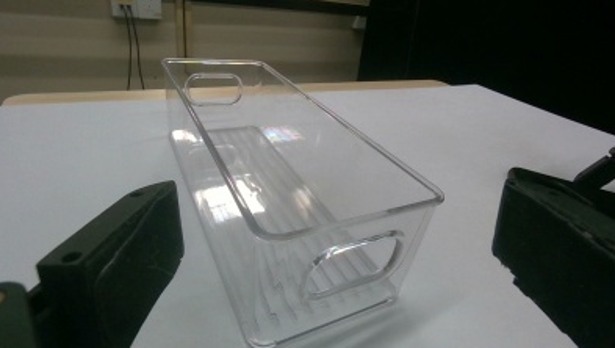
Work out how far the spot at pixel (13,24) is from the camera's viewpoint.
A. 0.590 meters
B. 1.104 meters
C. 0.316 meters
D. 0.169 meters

B. 1.104 meters

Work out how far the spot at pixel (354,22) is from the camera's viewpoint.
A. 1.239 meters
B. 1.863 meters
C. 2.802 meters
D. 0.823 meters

B. 1.863 meters

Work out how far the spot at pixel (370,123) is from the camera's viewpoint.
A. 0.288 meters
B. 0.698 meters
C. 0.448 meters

C. 0.448 meters

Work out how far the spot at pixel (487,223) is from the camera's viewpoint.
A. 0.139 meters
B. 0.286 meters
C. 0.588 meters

B. 0.286 meters

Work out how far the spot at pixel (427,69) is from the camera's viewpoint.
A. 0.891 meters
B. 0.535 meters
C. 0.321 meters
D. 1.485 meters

D. 1.485 meters

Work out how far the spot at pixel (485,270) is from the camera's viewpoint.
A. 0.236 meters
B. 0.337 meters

A. 0.236 meters

